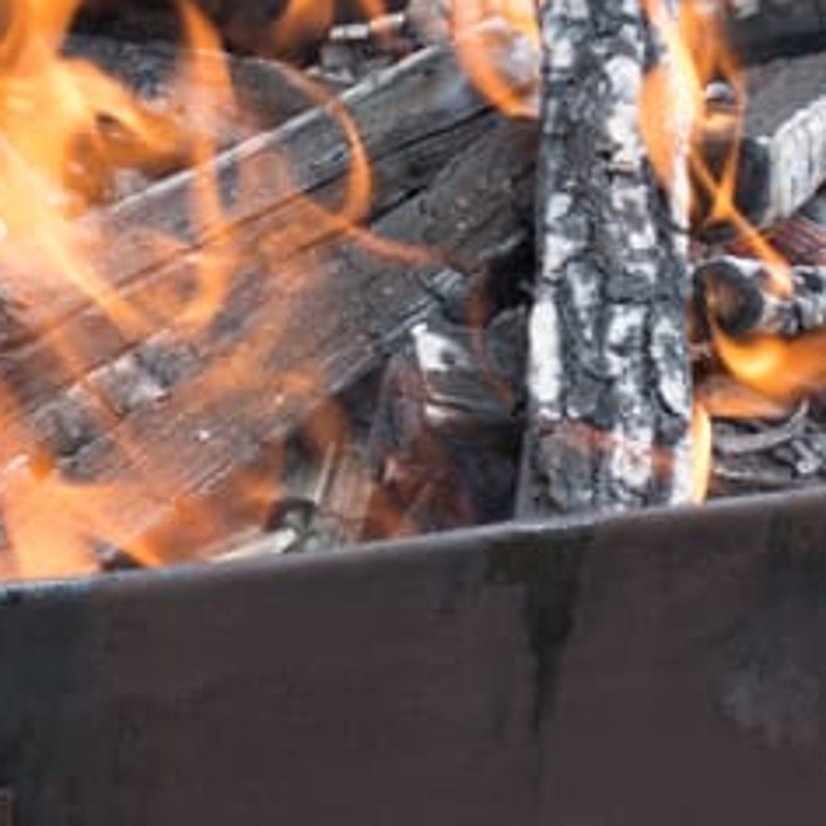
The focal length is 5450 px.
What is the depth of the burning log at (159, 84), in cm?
179.1
